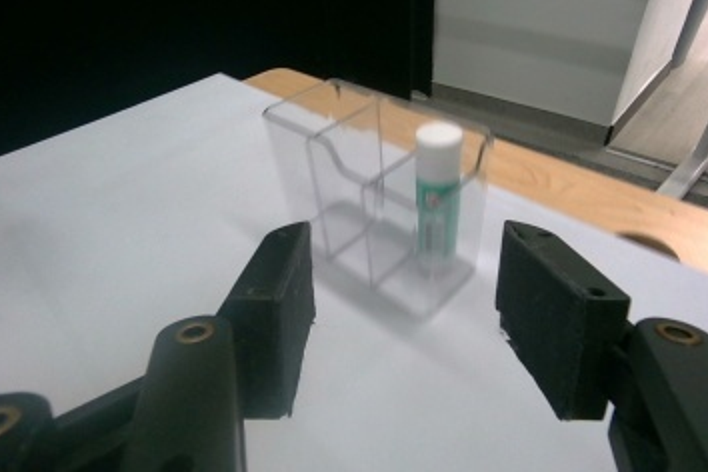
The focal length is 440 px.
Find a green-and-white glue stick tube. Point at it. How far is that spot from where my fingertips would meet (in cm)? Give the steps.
Where the fingertips would meet: pixel (401, 256), depth ≈ 11.2 cm
Green-and-white glue stick tube: pixel (441, 135), depth ≈ 25.4 cm
Forward = object depth − fingertip depth = 25.4 − 11.2 = 14.2 cm
Right of the fingertips ≈ 3.4 cm
Down from the fingertips ≈ -6.3 cm
Straight-line distance = √(forward² + right² + down²) = √(14.2² + 3.4² + (-6.3)²) = 15.9 cm
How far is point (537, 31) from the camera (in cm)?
151.9
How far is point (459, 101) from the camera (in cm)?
186.0
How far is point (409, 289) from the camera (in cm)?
27.1
